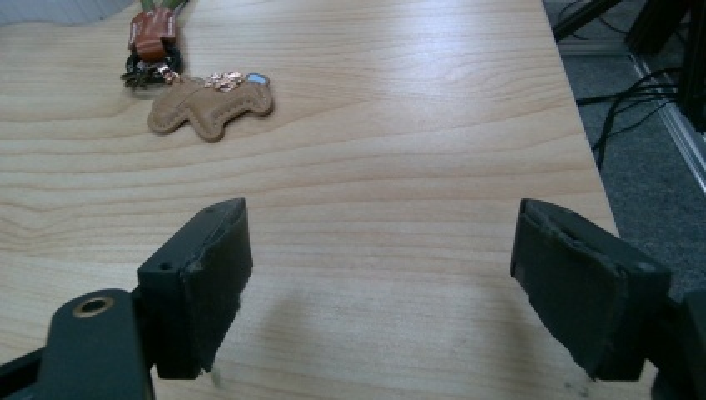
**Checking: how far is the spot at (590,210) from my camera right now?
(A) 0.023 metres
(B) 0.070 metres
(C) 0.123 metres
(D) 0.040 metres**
C

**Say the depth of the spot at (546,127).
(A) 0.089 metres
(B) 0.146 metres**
B

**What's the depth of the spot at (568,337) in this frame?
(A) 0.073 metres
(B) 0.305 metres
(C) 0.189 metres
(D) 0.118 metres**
A

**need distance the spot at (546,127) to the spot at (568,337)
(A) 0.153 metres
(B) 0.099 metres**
B

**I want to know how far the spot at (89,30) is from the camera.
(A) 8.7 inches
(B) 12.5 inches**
A

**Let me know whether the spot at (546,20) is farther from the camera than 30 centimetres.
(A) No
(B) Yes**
A

